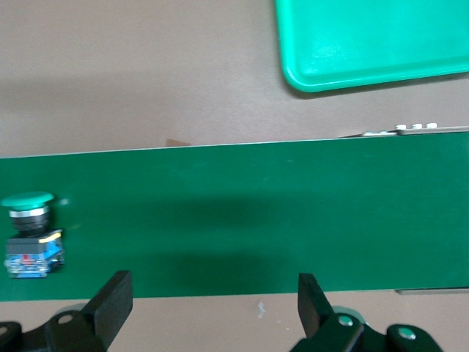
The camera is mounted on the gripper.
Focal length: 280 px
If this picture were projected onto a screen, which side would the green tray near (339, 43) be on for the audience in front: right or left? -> Right
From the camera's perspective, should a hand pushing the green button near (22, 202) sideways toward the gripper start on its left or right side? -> Left
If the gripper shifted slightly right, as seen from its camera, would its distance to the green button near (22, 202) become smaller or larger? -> Larger
